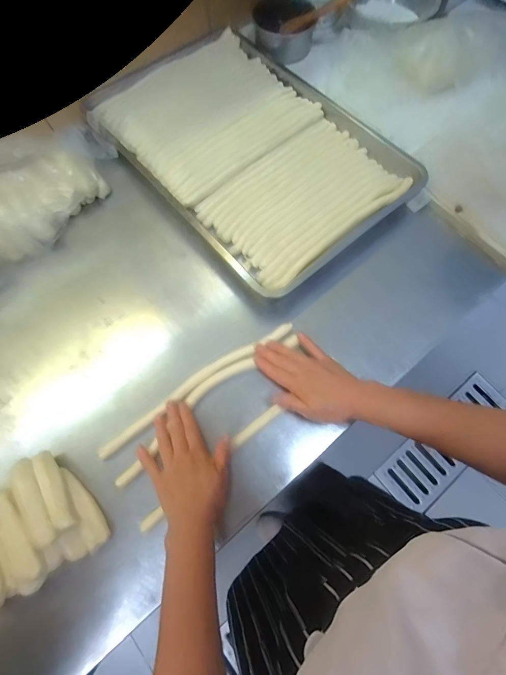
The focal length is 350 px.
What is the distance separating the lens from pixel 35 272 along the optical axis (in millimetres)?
595

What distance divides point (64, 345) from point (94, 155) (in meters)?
0.358

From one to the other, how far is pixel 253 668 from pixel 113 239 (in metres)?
0.668

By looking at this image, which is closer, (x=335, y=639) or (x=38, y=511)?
(x=335, y=639)

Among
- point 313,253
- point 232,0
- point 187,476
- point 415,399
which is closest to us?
point 415,399

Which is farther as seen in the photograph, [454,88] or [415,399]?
[454,88]

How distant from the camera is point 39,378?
0.522 meters

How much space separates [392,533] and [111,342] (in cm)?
47.2

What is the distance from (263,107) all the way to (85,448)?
2.265ft

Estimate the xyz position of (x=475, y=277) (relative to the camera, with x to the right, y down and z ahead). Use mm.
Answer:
(403, -109, 634)

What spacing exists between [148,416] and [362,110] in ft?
2.377

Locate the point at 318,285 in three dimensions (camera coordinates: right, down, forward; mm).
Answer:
(110, -87, 582)

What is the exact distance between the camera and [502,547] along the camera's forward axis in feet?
0.668

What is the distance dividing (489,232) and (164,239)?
22.23 inches

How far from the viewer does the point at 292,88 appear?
2.325 ft

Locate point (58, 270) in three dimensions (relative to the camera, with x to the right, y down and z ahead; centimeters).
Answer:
(-33.2, -11.4, 59.5)

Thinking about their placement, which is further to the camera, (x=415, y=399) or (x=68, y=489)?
(x=68, y=489)

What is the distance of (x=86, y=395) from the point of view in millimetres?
509

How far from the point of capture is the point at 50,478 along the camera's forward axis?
0.427 m

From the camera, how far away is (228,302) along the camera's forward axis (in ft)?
1.885

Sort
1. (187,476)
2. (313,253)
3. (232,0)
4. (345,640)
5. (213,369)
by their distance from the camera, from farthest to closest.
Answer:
(232,0), (313,253), (213,369), (187,476), (345,640)

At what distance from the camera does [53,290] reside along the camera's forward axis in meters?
0.582

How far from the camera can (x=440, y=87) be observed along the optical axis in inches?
25.43
